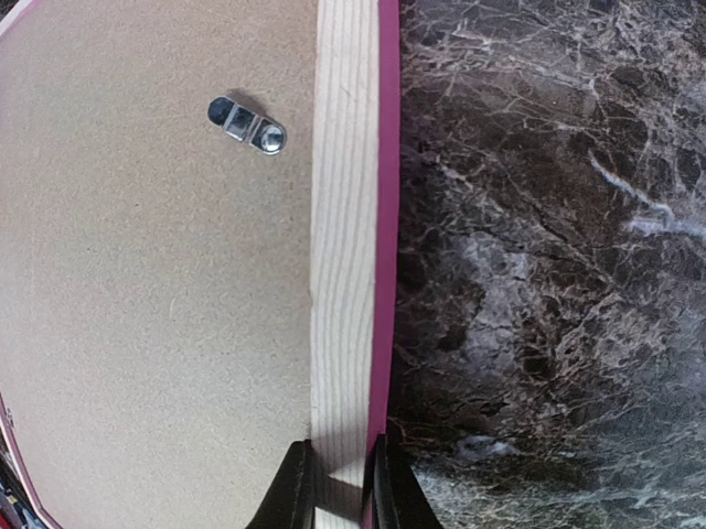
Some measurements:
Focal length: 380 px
Query: For this image, determine the depth of the spot at <263, 241>.
Result: about 9.8 cm
Query: Estimate how far from the lens the spot at <282, 407> is.
Result: about 10.3 cm
Query: How far does the camera sit from the spot at <352, 146>?
Result: about 7.3 cm
